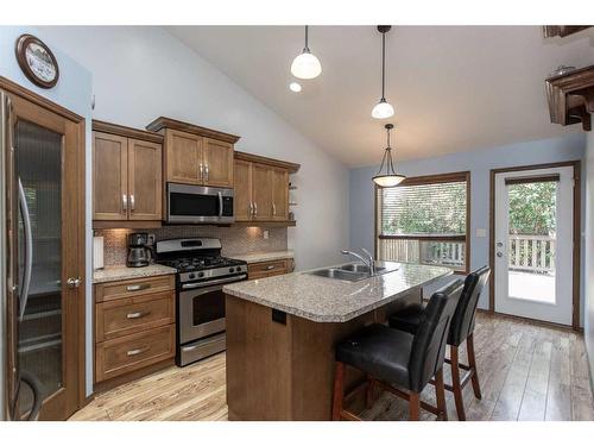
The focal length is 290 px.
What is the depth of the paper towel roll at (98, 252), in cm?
257.4
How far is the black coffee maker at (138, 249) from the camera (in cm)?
285.4
